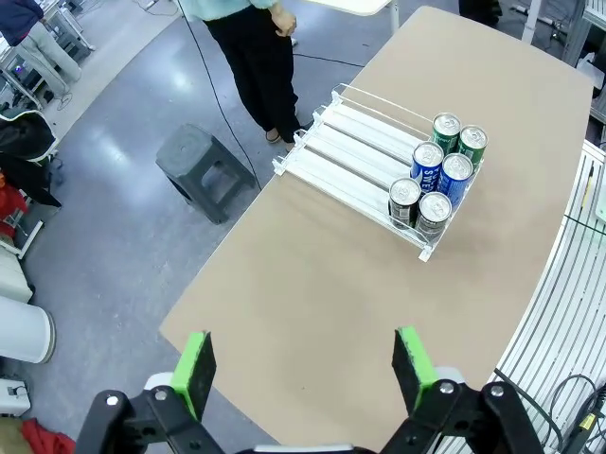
Input: At what distance from the camera does the dispenser @ [350, 156] appear? Answer in metres. Leave out the unit.
Output: 0.72
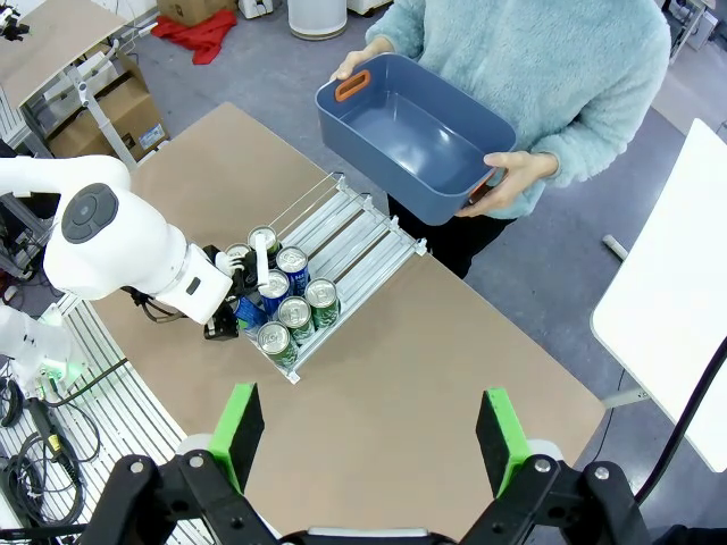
Input: At what distance from the camera does the dispenser @ [361, 237] appear? Answer in metres. Leave out the unit.
Output: 0.84
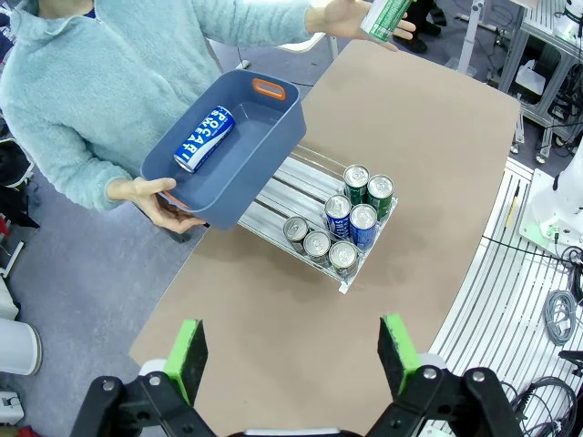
Input: At what distance from the camera does the lone can @ [202, 138] appear? Answer in metres. Leave out the unit.
Output: 0.61
